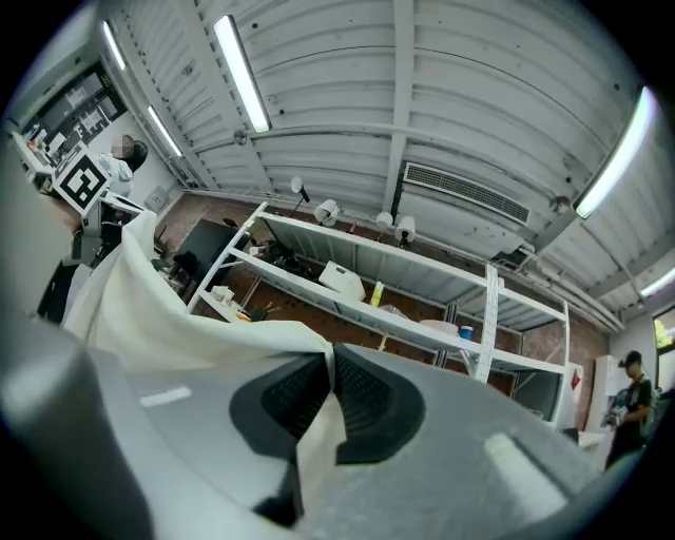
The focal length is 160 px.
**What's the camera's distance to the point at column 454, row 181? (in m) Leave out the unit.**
1.05

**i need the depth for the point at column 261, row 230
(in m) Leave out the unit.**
2.10

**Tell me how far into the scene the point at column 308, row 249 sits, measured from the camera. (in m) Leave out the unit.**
1.56

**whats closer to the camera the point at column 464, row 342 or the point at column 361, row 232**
point at column 464, row 342

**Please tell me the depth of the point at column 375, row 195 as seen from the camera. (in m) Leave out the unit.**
1.83

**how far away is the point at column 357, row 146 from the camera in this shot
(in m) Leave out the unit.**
1.38

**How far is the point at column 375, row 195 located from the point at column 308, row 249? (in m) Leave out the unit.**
1.08

